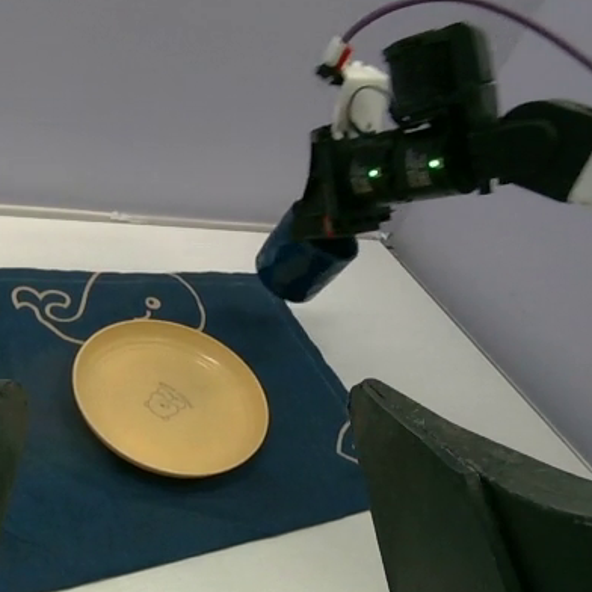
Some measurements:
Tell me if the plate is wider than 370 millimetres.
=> No
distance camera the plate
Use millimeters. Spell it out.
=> Five hundred ninety-six millimetres
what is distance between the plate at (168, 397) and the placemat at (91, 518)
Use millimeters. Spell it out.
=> One hundred fifty-eight millimetres
